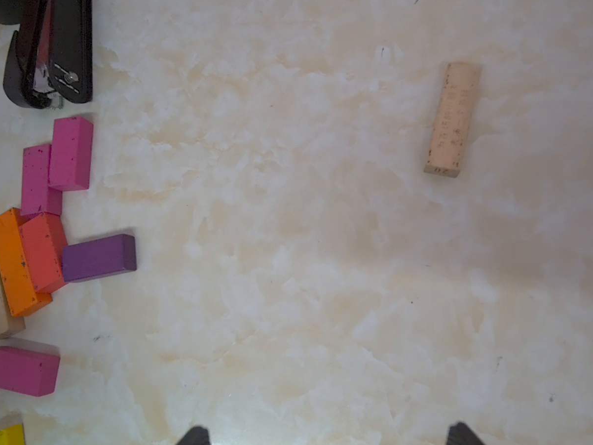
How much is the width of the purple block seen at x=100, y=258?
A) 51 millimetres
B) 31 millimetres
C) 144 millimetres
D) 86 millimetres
B
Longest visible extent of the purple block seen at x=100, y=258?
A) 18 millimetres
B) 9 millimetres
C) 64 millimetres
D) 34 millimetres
C
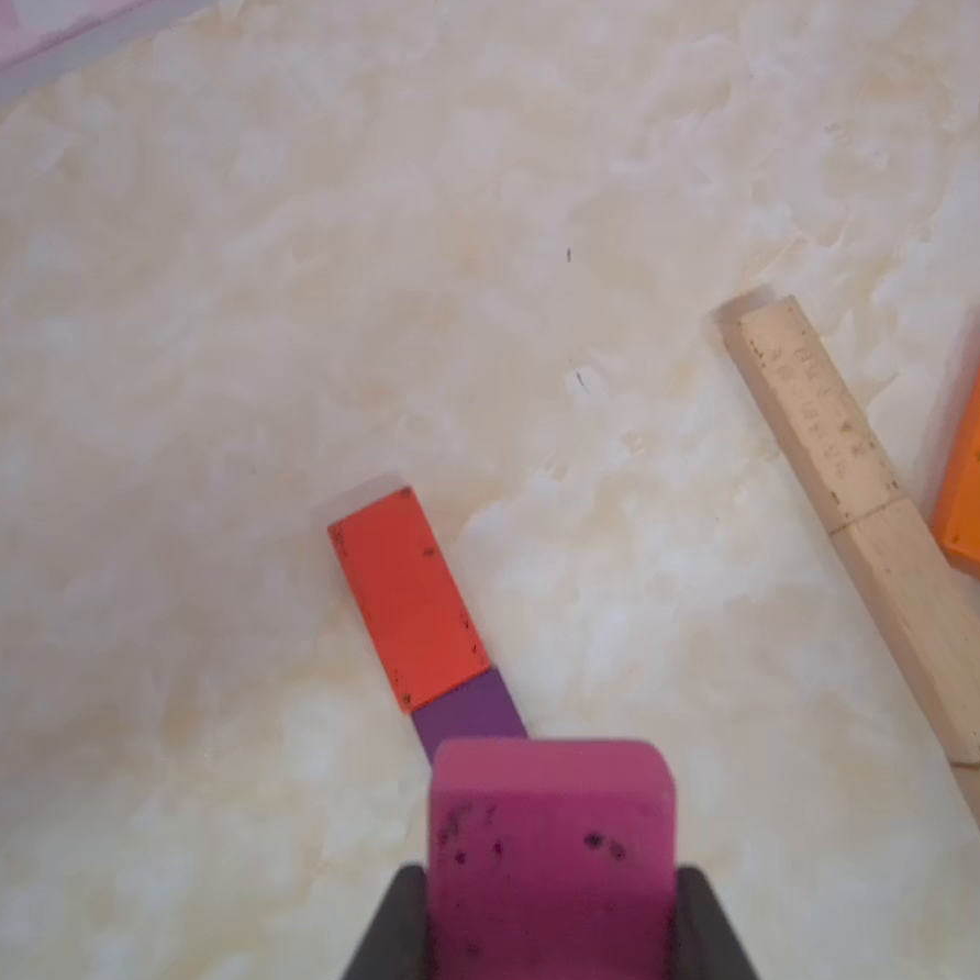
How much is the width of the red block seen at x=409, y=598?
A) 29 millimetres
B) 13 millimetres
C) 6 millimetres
A
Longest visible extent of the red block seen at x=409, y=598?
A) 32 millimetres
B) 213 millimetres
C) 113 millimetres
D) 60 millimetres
D
